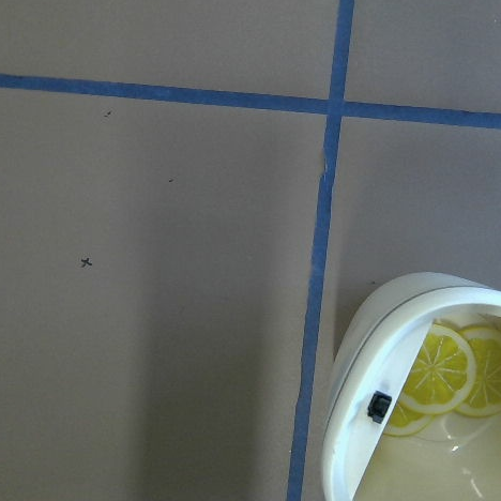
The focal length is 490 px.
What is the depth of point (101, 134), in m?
0.353
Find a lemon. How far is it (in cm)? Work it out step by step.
Pixel: (498, 383)
Opposite edges: (488, 414), (494, 329)
Apparent size = √((494 - 488)² + (414 - 329)²) = 85 px
True size ≈ 5.9 cm
Distance from the camera = focal length · true size / apparent size = 490 · 5.9 / 85 = 34.0 cm
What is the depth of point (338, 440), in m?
0.212
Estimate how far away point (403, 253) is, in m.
0.343
